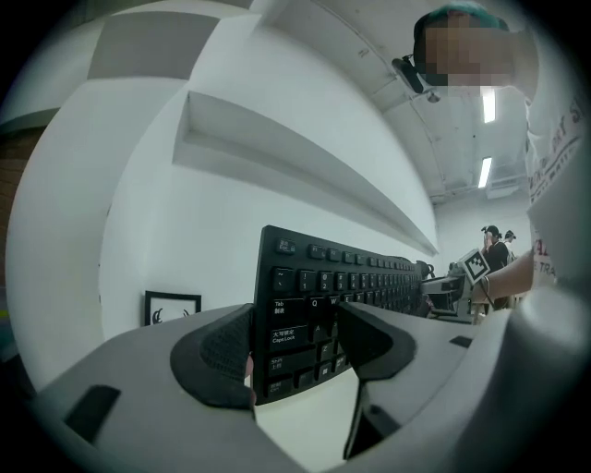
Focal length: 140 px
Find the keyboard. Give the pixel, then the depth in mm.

(323, 287), 96 millimeters

